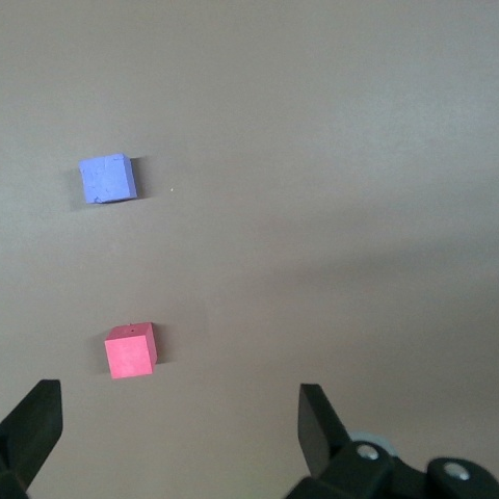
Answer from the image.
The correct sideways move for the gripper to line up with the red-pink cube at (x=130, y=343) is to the left.
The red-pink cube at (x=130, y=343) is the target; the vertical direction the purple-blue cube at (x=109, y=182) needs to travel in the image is down.
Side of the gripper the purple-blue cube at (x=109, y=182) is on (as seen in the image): left
